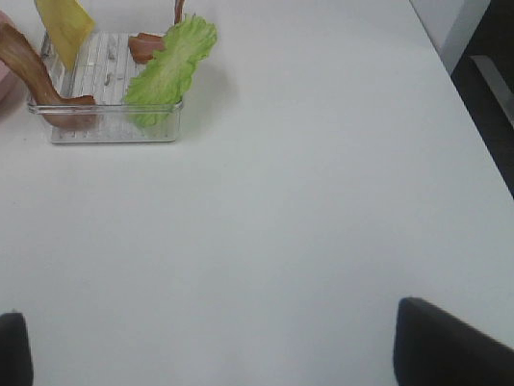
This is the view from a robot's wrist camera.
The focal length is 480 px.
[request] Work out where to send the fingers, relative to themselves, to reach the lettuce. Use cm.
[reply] Approximately 3.2cm to the left, 2.6cm up and 35.0cm forward.
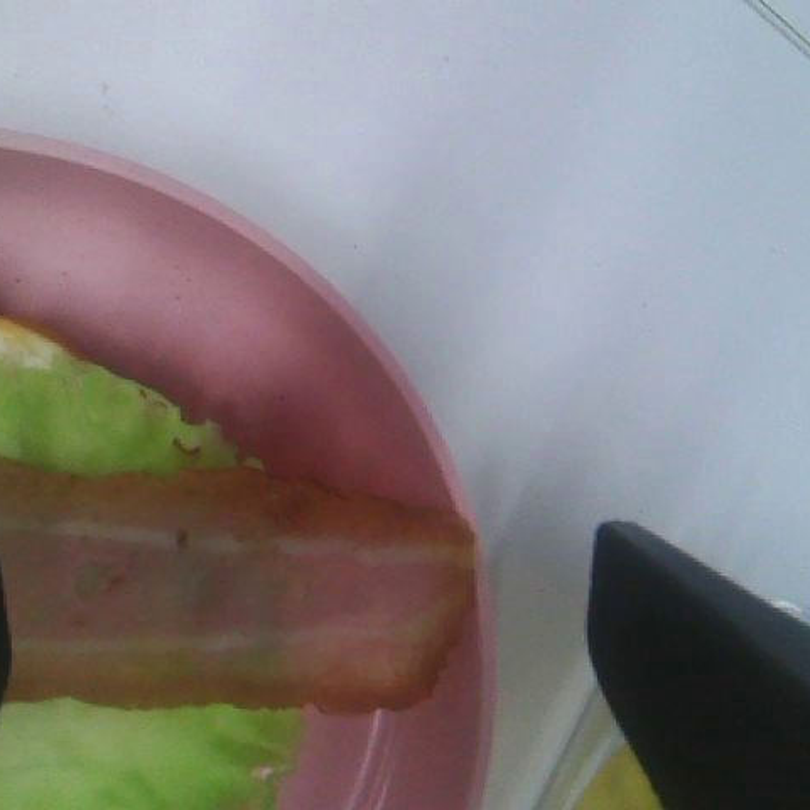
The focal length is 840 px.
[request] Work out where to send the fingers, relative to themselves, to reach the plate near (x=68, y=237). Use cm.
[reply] Approximately 4.2cm to the left, 3.7cm up and 6.8cm forward.
